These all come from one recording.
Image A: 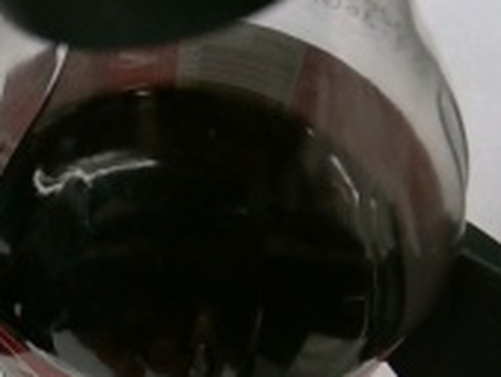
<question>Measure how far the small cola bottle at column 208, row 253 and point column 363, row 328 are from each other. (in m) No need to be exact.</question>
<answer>0.02 meters</answer>
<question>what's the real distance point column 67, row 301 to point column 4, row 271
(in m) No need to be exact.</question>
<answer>0.01 meters</answer>
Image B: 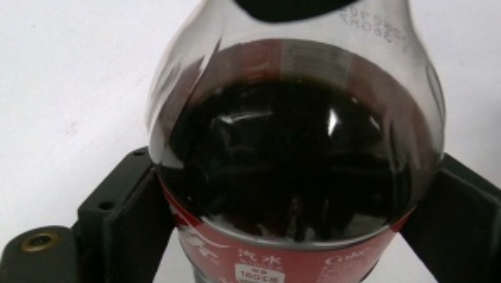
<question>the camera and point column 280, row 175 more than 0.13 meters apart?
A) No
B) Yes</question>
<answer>A</answer>
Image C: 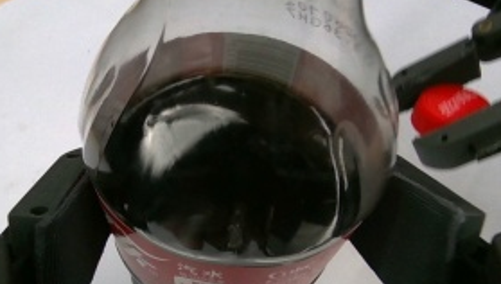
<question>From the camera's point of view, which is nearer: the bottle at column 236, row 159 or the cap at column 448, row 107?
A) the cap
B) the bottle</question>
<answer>B</answer>
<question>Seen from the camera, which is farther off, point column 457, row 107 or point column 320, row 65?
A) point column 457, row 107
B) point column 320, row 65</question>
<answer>A</answer>
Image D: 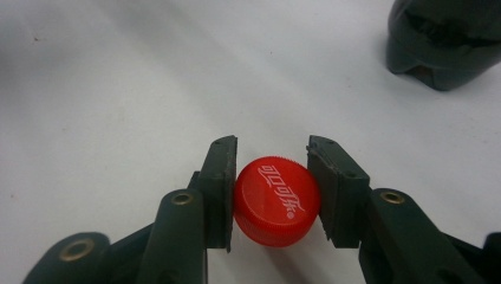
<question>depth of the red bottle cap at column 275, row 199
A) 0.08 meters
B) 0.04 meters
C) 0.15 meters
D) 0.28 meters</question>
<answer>A</answer>
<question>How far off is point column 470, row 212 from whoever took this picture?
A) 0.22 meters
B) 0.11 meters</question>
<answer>B</answer>
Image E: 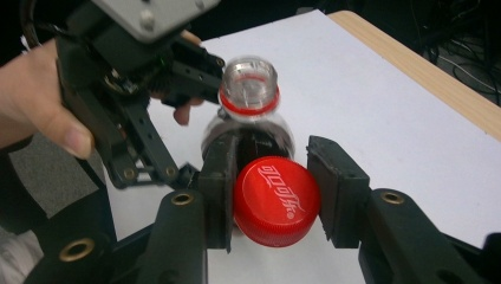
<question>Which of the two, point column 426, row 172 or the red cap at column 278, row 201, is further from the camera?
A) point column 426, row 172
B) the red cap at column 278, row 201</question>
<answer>A</answer>
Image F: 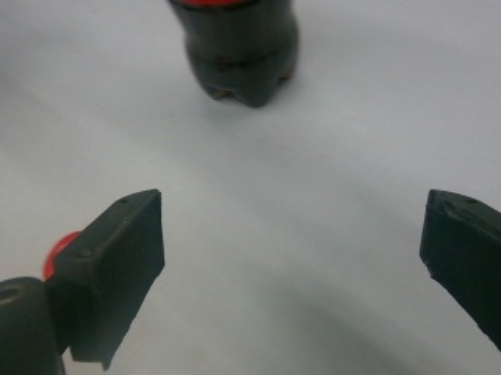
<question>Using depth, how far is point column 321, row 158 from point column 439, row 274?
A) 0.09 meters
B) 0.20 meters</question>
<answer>A</answer>
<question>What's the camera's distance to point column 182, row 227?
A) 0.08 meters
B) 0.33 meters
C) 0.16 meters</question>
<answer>C</answer>
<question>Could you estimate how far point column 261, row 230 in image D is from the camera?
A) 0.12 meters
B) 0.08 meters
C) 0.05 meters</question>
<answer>B</answer>
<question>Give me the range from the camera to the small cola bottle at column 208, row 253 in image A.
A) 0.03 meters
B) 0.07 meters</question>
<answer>B</answer>
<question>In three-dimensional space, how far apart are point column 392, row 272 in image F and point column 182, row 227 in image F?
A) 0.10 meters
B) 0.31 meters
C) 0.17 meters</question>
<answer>A</answer>
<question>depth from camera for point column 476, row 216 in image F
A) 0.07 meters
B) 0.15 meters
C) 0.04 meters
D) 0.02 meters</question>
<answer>A</answer>
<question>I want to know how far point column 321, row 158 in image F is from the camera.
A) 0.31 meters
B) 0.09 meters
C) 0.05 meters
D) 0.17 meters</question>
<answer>D</answer>
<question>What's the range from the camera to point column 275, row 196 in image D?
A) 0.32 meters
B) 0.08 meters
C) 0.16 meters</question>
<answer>B</answer>
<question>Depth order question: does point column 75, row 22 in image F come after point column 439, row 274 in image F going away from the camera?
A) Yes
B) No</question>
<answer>A</answer>
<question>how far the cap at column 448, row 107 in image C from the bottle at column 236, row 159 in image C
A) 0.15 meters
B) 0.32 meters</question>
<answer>A</answer>
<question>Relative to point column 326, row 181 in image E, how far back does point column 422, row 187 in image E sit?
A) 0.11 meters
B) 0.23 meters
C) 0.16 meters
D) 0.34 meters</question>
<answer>B</answer>
